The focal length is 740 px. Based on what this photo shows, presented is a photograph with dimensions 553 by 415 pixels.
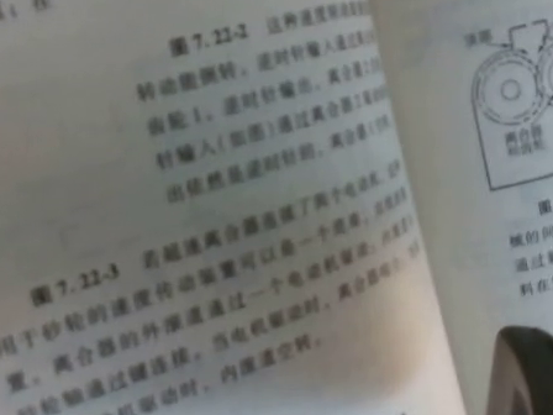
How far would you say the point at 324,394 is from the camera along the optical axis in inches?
5.53

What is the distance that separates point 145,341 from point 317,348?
34 mm

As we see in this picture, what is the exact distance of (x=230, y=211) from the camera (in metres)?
0.132

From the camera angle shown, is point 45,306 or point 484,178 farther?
point 484,178

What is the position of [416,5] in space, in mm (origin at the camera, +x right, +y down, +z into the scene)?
(29, -42, 156)

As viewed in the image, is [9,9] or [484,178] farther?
[484,178]

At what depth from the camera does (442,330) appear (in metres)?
0.164

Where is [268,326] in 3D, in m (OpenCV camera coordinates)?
(-0.001, 0.022, 0.135)

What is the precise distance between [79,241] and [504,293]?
0.092 meters

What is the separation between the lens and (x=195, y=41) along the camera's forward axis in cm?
13.1

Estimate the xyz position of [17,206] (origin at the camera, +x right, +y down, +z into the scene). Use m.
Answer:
(-0.040, 0.000, 0.115)

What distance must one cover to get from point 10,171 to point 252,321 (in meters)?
0.049

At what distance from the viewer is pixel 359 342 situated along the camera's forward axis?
147 millimetres

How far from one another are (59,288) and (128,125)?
0.095ft

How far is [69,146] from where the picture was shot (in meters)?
0.119

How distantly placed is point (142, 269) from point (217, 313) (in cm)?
1.6

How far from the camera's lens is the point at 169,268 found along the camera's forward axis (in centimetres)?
12.6

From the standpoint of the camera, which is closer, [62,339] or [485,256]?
[62,339]

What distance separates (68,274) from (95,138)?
0.022m

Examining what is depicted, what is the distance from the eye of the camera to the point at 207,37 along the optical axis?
13.2 centimetres

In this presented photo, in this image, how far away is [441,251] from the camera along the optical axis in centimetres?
16.2
